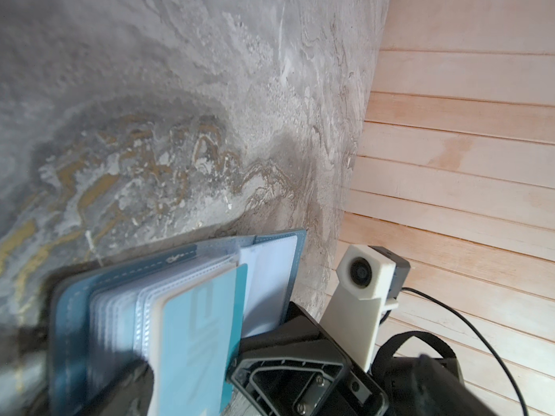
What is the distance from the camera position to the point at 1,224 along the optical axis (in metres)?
0.063

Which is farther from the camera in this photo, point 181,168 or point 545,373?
point 545,373

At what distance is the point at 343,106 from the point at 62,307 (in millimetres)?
330

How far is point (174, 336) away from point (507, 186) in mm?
611

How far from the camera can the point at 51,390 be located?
79mm

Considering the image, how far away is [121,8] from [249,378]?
16.6cm

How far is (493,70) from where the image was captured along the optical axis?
47.5 cm

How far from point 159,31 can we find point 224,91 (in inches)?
1.52

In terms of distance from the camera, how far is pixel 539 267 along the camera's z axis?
487 millimetres

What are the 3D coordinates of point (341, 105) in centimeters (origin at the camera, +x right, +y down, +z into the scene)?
(7.7, -11.4, 32.4)

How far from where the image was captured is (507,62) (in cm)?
46.6

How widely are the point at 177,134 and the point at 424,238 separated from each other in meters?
0.577

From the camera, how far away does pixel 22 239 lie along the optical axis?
0.221ft

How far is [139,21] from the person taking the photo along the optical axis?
0.084m

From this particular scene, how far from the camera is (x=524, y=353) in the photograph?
51.3 centimetres

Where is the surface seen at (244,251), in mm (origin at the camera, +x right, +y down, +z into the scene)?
(-19, 23, 148)

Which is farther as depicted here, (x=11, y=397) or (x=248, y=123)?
(x=248, y=123)

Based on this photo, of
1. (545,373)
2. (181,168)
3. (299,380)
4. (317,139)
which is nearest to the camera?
(181,168)

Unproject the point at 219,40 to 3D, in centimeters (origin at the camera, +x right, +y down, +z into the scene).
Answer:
(-2.4, -6.6, 11.6)

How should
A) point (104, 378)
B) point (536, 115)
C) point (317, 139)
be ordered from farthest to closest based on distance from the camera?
1. point (536, 115)
2. point (317, 139)
3. point (104, 378)

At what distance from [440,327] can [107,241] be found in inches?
26.48

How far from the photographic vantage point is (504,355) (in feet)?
1.730

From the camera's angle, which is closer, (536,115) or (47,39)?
(47,39)
